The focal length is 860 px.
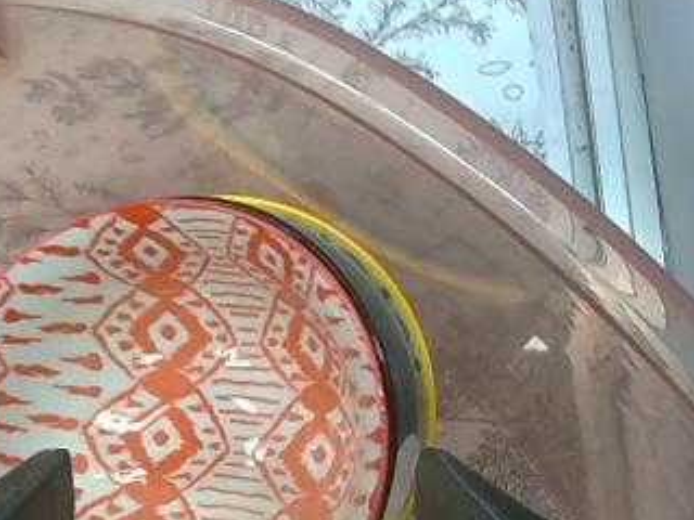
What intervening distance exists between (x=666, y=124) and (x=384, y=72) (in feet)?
0.71

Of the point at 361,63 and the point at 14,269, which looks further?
the point at 14,269

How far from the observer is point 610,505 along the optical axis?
302 millimetres

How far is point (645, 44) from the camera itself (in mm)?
357

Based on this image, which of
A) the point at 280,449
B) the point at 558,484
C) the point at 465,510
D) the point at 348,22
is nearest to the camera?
the point at 465,510

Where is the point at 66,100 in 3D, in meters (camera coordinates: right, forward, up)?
(-0.108, 0.326, 0.061)

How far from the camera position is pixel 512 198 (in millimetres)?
160

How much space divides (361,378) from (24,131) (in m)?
0.20

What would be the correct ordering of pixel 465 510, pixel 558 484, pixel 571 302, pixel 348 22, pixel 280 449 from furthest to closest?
1. pixel 348 22
2. pixel 558 484
3. pixel 280 449
4. pixel 571 302
5. pixel 465 510

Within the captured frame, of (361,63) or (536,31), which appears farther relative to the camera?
(536,31)

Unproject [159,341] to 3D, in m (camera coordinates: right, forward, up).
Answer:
(-0.047, 0.211, -0.020)

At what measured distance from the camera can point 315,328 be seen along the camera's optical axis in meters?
0.20

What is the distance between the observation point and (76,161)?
1.060 ft

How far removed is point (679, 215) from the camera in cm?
34.6

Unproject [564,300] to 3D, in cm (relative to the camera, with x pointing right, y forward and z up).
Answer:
(4.0, 16.4, -0.8)

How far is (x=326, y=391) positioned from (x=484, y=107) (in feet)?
0.54

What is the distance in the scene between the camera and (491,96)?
0.33 meters

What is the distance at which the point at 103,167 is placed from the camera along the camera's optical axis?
0.32m

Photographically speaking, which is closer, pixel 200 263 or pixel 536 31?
pixel 200 263

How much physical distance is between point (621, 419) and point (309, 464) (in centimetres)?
15.3

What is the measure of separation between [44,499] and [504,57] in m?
0.26

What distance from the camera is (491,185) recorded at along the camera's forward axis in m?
0.16

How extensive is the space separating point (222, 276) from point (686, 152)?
205 mm
